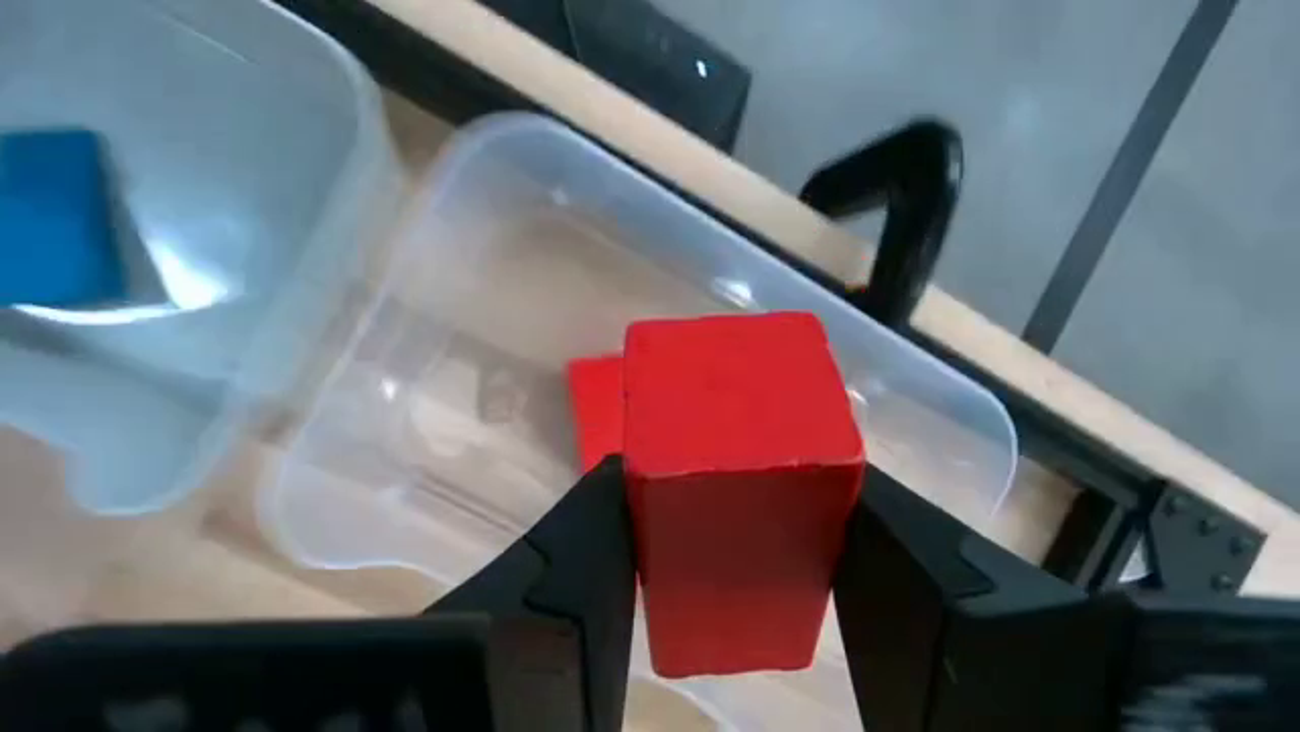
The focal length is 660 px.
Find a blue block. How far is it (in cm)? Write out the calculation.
Pixel: (59, 212)
Edges: (62, 131), (62, 306)
Size in the image = 306 - 131 = 175 px
Physical size: about 6.1 cm
Distance = focal length * physical size / size in the image = 660 * 6.1 / 175 = 23.0 cm
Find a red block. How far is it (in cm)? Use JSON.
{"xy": [736, 489], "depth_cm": 8.0}
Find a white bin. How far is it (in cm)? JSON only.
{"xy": [348, 194], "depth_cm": 24.7}
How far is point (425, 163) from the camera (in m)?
0.251
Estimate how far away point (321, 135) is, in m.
0.244
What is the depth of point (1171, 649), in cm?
3.7
